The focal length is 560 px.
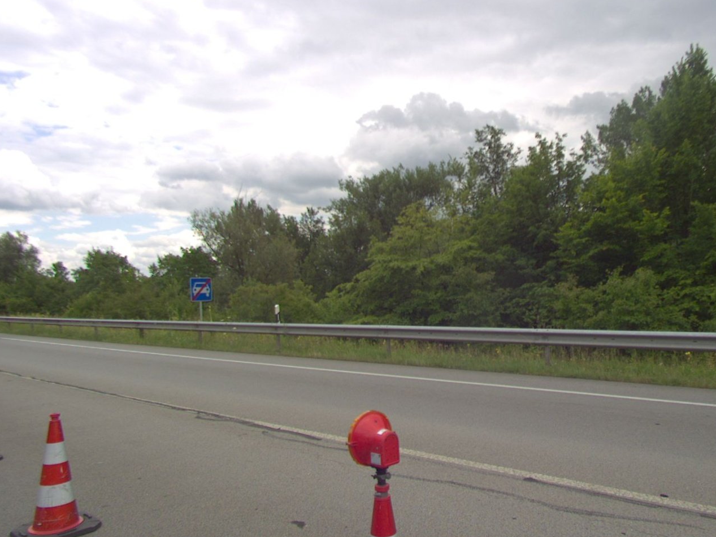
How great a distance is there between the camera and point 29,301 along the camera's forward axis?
198 ft

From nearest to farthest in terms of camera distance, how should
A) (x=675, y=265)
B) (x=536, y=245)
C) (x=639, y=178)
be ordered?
(x=675, y=265), (x=639, y=178), (x=536, y=245)

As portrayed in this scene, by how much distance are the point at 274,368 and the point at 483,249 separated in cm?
1138

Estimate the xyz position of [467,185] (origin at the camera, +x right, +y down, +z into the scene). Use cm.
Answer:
(455, -331, 2310)

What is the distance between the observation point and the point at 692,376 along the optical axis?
9.46 m

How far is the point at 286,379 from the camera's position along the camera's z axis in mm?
10664

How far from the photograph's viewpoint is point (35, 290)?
6347 centimetres

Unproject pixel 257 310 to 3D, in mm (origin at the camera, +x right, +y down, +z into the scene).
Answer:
(-3891, 1625, 22573)

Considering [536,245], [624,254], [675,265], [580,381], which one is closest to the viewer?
[580,381]

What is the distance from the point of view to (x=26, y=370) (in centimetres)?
1381

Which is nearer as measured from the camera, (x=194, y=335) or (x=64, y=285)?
(x=194, y=335)

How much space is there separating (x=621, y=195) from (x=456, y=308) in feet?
18.1

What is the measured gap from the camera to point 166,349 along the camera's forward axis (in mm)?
18673

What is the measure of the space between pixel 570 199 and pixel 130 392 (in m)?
14.4

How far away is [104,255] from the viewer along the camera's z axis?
61563 millimetres

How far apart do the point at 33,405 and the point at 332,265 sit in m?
57.5

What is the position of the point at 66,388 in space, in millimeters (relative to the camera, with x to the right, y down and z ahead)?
(-5195, 2105, 10639)

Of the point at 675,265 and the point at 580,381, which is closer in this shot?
the point at 580,381

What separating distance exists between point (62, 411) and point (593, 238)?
13.9 meters

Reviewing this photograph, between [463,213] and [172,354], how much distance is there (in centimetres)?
1234

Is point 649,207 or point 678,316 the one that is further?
point 649,207

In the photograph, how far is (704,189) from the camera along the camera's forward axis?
17.7 metres

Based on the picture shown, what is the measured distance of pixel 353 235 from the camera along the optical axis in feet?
215
